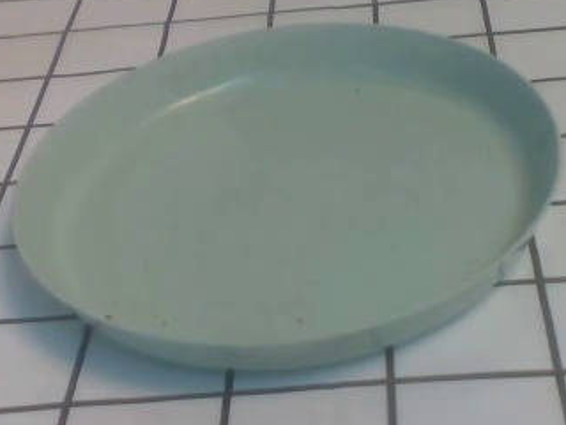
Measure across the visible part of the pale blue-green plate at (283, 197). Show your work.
Physical span ≈ 17.9 cm
Edge pixels: (16, 196), (549, 196)
Span in pixels = 549 − 16 = 533 px
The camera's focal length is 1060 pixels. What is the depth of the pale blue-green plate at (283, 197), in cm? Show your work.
Depth = focal length × physical span / span in pixels = 1060 × 17.9 / 533 = 35.6 cm
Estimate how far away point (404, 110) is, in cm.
41.4
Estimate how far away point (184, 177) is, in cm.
39.3
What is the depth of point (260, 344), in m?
0.297
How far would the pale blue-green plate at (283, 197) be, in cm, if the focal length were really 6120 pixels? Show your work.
Depth = focal length × physical span / span in pixels = 6120 × 17.9 / 533 = 205.5 cm
